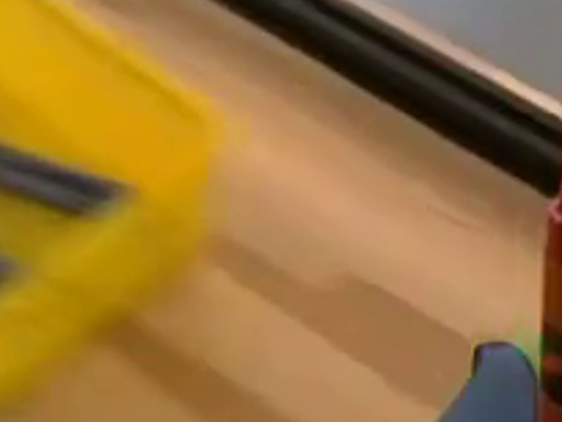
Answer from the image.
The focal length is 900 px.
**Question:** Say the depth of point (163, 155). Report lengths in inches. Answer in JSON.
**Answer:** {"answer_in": 12.3}

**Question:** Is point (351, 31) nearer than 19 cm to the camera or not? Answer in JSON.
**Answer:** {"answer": false}

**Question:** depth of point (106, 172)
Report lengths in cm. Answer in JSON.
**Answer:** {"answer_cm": 34.1}

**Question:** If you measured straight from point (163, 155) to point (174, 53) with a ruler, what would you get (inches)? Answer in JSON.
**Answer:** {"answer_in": 3.3}

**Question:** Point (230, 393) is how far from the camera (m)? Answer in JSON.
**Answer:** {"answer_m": 0.288}

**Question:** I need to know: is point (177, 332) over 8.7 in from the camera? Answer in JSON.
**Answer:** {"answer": true}

